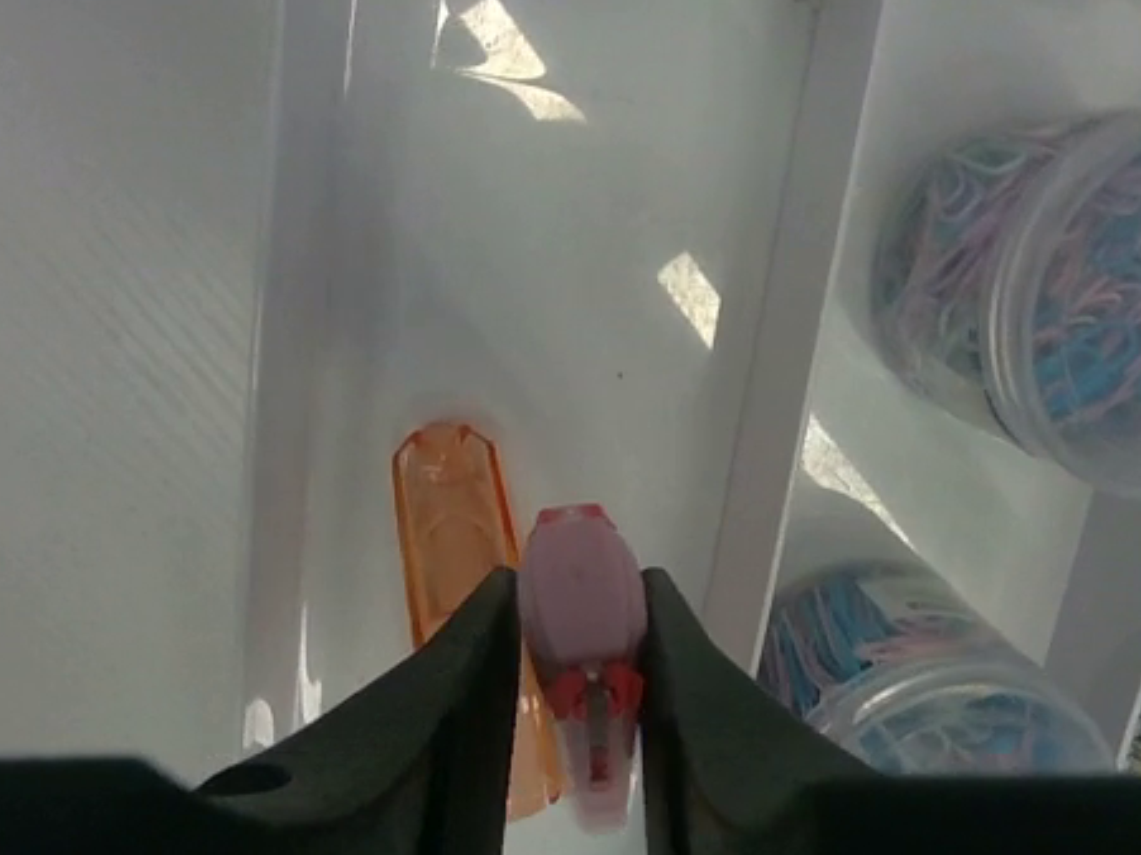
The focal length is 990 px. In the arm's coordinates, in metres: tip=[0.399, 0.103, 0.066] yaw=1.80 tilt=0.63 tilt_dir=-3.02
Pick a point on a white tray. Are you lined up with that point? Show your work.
White tray: at (793, 368)
Going straight down, the gripper lands at: (568, 640)
Error right in the image ≈ 0.043 m
Error up in the image ≈ 0.037 m
Image right, in the arm's axes = (cos(yaw), sin(yaw)) = (cos(1.80), sin(1.80)) = (-0.227, 0.974)
Image up, in the arm's axes = (-sin(yaw), cos(yaw)) = (-0.974, -0.227)
Move = error right × image right + error up × image up = 0.043 × (-0.227, 0.974) + 0.037 × (-0.974, -0.227) = (-0.046, 0.033) m
Goal = tip + move = (0.399, 0.103) + (-0.046, 0.033) = (0.353, 0.136) m
Length of the move = √((-0.046)² + 0.033²) = 0.057 m
Lined up (within 0.02 m)? 0.057 ≥ 0.02, so no
